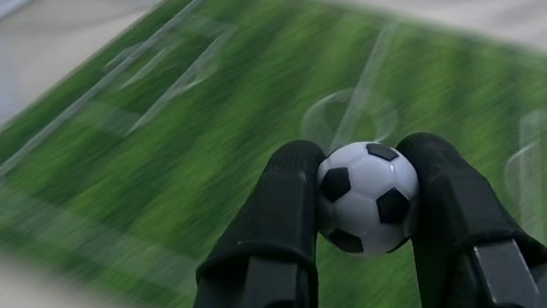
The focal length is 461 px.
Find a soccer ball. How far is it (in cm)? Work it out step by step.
Location: (366, 198)
Opposite edges: (368, 142), (368, 253)
Span in the image = 253 - 142 = 111 px
Real span ~ 2.1 cm
Depth = focal length * real span / span in the image = 461 * 2.1 / 111 = 8.7 cm
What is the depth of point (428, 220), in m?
0.077
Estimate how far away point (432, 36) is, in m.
0.258
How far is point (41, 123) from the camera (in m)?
0.187
